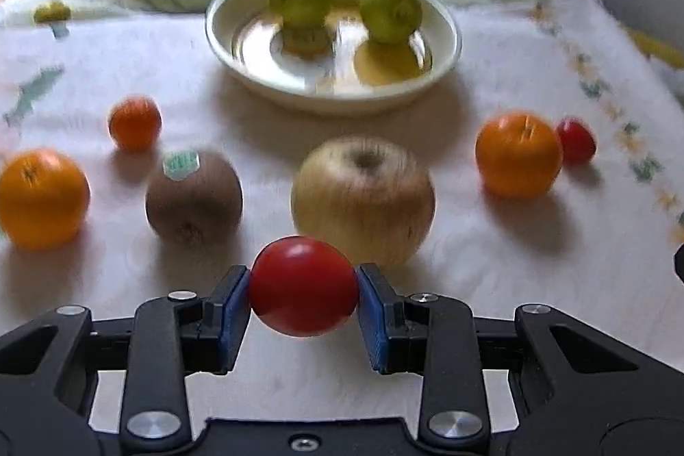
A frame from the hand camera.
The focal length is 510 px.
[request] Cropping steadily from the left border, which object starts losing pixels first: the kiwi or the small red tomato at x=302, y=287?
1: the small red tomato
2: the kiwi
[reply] 2
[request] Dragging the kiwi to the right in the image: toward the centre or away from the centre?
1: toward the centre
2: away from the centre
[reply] 1
